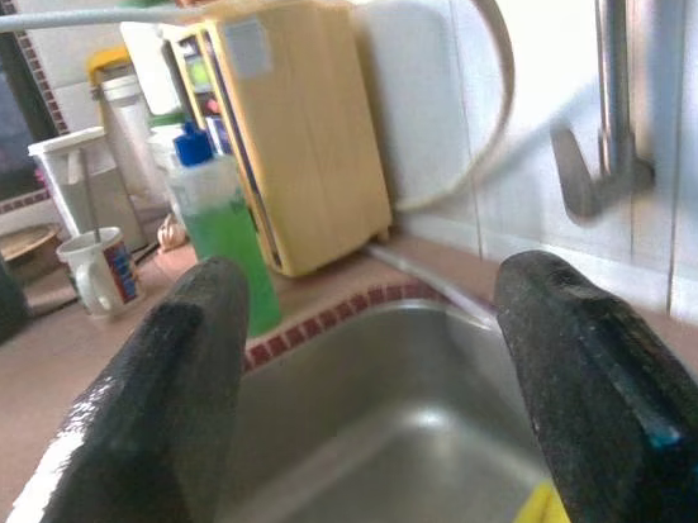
which farther the surface at (x=604, y=310) vs the surface at (x=342, y=253): surface at (x=342, y=253)
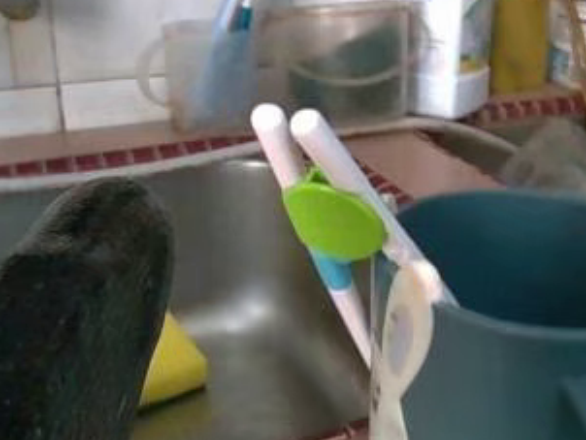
which farther the surface at (x=505, y=43) vs the surface at (x=220, y=396): surface at (x=505, y=43)
